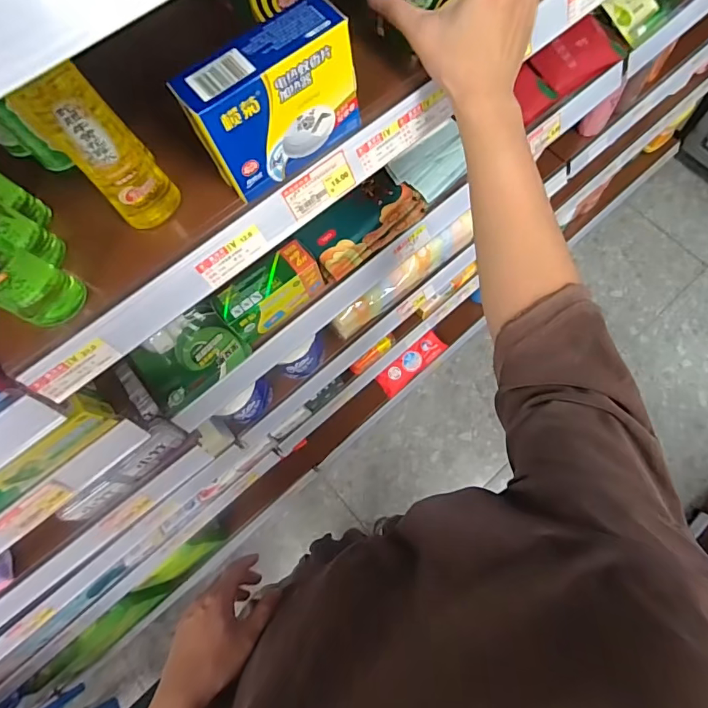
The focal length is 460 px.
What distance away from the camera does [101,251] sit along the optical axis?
0.427 m

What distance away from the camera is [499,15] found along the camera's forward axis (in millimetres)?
348

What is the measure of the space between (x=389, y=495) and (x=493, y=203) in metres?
1.468

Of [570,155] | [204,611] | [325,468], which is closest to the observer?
[204,611]

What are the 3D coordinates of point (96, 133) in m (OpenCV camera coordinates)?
(-0.170, -0.149, 0.314)

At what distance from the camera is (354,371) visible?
3.822 ft

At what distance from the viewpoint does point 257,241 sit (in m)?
0.422

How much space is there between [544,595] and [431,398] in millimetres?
1503

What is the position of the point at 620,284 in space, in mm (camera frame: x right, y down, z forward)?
(1083, -283, 1779)

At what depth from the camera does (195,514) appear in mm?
1157

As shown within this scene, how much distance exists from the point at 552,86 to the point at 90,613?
147.3 centimetres

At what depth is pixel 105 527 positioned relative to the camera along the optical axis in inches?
28.59

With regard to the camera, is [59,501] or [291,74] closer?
[291,74]

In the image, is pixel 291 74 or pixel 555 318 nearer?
pixel 291 74

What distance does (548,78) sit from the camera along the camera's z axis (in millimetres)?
659

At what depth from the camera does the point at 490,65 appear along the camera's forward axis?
0.362 m

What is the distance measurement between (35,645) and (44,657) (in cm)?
13.1

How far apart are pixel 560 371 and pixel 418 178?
0.401m

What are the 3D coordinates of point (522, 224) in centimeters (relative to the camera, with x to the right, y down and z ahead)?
(14.3, -11.1, 37.5)

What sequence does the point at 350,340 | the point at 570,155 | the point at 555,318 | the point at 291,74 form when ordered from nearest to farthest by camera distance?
the point at 291,74
the point at 555,318
the point at 350,340
the point at 570,155

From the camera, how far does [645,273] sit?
1860 mm

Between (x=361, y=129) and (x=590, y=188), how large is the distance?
1.279 metres

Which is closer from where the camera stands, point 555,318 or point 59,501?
point 555,318
